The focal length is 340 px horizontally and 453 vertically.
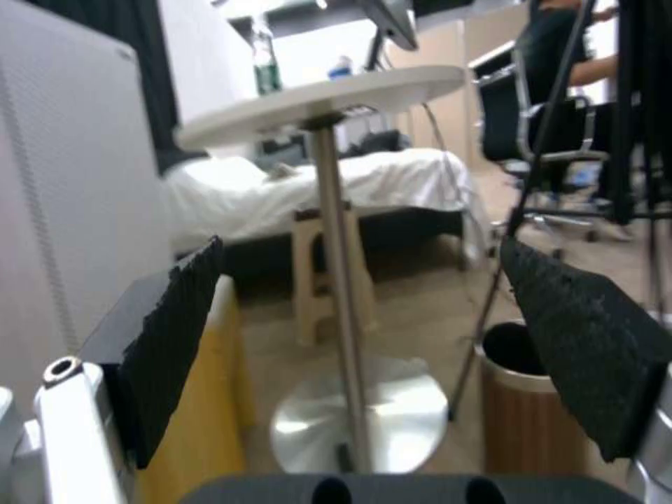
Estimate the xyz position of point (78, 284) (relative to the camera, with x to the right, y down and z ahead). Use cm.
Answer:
(-70.5, 7.4, 92.4)

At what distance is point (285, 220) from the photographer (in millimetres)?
2029

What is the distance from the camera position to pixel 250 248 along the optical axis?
2.146 metres

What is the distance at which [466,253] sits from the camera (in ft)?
6.536

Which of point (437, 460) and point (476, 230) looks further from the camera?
point (476, 230)

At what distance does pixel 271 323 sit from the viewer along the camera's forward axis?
1.881m

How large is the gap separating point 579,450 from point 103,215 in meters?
1.304

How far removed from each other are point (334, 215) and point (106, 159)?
0.733 m

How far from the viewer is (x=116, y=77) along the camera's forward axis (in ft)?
3.744

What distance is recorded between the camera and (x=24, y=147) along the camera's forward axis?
2.668ft

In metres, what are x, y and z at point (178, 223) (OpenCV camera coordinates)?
(-0.937, -0.113, 2.025)

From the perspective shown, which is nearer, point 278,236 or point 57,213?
point 57,213

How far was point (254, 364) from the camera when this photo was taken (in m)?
1.516

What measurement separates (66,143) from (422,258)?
1.965m

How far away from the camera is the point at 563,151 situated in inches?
77.67

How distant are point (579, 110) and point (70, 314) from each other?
244.2 cm

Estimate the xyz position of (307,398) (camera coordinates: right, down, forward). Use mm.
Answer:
(-102, 401, 1214)

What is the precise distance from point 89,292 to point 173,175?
1186 mm

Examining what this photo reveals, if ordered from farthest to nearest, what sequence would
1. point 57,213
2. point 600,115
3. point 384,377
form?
point 600,115 > point 384,377 > point 57,213

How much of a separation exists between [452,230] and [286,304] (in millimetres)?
1044

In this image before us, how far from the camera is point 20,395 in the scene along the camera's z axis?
90.4 cm

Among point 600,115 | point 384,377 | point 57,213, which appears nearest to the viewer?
point 57,213

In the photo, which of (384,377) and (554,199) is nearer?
(384,377)
